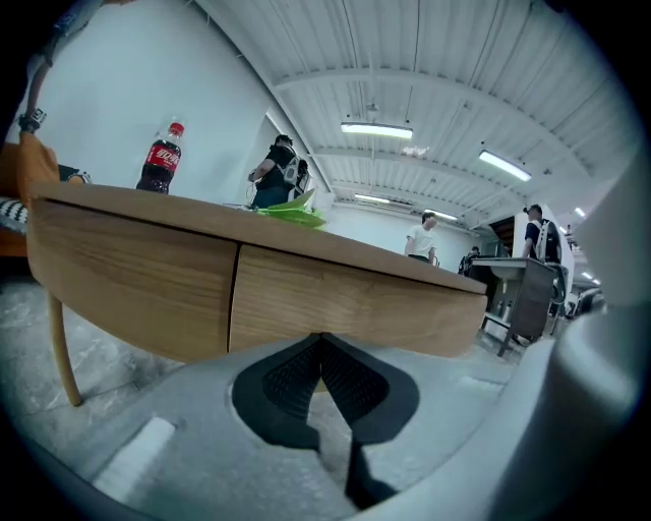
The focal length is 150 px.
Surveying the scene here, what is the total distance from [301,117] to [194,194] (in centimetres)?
258.1

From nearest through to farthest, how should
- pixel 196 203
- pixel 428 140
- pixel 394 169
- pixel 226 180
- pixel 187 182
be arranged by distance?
pixel 196 203 < pixel 187 182 < pixel 226 180 < pixel 428 140 < pixel 394 169

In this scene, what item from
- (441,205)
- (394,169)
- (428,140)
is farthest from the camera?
(441,205)

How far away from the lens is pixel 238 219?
76 mm

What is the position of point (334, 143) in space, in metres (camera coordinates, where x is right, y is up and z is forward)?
(0.303, 2.759, 3.163)

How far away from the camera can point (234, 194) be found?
1924 mm

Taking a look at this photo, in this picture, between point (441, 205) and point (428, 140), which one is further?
point (441, 205)

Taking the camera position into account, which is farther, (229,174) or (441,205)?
(441,205)

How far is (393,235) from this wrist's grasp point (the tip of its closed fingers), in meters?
5.599

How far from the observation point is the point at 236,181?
188.7cm

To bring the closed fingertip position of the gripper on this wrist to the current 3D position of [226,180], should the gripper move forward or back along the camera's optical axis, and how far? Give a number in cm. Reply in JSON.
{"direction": "forward", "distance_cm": 161.5}

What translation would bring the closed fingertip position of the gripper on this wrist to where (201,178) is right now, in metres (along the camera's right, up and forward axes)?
(-1.388, 0.991, 1.284)

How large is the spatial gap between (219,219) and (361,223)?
221.13 inches

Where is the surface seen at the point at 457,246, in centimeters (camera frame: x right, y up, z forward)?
(493.9, 46.4, 453.2)

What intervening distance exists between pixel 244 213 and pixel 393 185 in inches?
210.94

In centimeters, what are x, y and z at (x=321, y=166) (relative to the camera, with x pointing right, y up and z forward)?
(1.5, 273.5, 411.1)

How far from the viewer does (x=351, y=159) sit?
362.8 centimetres

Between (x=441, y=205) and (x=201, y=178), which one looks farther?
(x=441, y=205)

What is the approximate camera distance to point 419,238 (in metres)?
2.078

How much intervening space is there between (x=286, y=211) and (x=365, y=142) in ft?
12.319

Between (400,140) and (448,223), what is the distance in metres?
3.971

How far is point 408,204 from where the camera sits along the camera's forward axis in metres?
4.770

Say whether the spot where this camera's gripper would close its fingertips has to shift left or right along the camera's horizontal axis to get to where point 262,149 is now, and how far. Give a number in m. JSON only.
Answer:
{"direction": "left", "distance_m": 1.024}

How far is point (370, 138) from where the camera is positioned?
265.7 cm

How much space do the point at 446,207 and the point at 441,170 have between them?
2.011m

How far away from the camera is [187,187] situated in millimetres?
1271

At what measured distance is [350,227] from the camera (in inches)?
214.47
